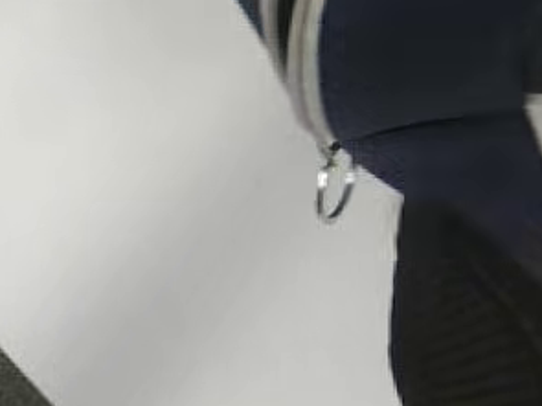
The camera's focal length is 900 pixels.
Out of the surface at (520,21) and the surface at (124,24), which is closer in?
surface at (520,21)
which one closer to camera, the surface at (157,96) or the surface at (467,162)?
surface at (467,162)
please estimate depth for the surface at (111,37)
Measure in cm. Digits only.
41.5
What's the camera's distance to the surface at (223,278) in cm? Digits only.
36.2
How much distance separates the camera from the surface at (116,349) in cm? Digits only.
36.8
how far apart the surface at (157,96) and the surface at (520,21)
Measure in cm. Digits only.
22.2
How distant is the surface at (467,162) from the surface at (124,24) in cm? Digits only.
21.4
